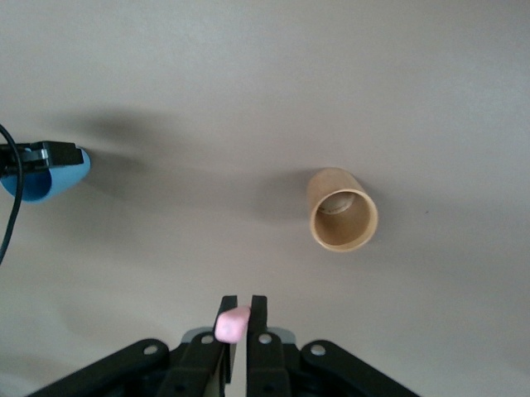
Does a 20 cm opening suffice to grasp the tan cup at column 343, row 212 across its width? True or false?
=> true
